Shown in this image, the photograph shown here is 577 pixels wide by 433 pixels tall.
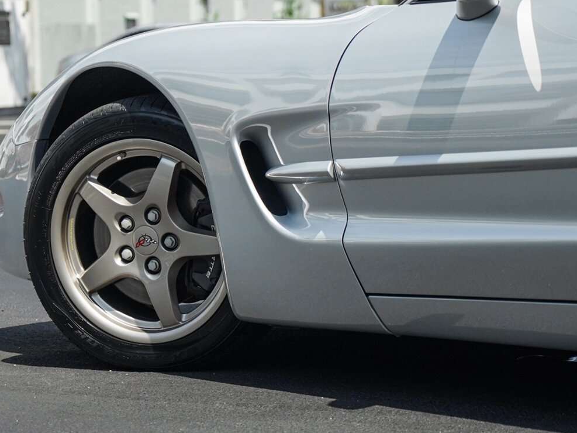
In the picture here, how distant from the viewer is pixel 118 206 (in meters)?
3.57

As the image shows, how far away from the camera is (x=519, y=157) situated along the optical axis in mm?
2870

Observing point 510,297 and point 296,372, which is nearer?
point 510,297

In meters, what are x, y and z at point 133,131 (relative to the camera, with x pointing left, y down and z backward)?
(0.46, -0.25, -3.52)

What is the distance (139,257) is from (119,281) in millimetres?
169

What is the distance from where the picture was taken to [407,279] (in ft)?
10.2

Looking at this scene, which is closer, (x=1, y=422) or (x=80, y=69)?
(x=1, y=422)

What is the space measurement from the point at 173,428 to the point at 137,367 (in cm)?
57

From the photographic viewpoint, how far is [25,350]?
13.0 ft

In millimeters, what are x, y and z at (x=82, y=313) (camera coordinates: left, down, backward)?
(635, 299, -3643)

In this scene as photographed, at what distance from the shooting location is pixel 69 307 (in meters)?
3.66

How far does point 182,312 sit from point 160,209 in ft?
1.07

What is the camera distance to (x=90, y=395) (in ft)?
11.0

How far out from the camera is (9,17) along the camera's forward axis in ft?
88.3

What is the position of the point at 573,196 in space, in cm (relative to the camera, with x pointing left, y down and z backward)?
(-68, -5, -284)

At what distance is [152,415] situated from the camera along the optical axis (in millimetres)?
3174

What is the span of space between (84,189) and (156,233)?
28cm

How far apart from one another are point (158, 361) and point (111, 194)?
527mm

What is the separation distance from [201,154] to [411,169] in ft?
2.12

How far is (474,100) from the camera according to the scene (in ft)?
9.61
